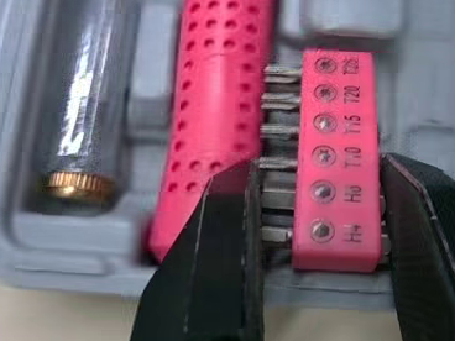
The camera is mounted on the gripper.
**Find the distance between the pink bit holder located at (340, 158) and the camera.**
about 9.7 cm

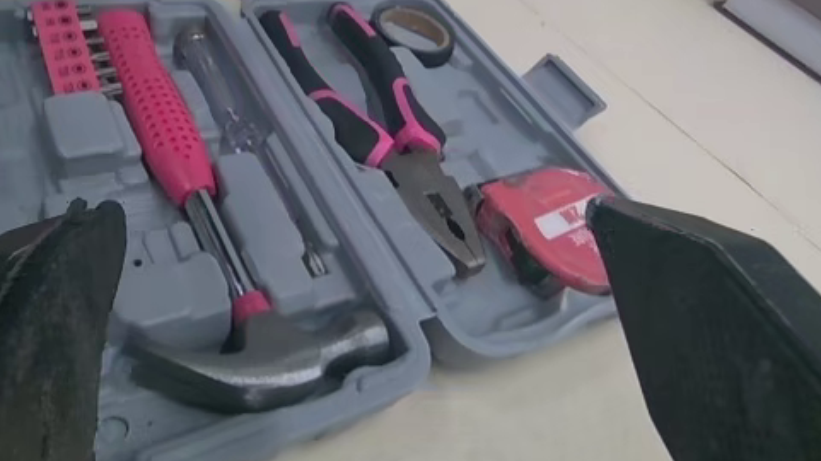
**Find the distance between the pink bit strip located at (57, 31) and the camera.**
about 26.0 cm

